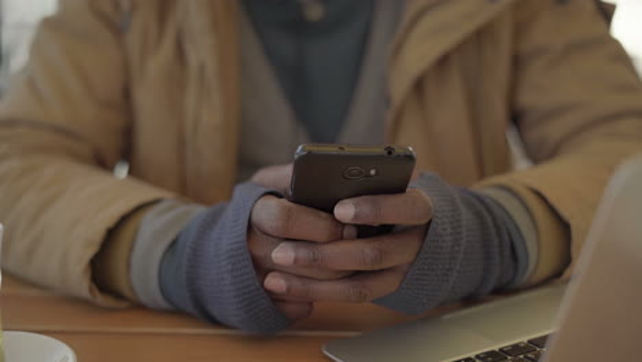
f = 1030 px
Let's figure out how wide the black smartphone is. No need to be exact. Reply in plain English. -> The black smartphone has a width of 3 inches.
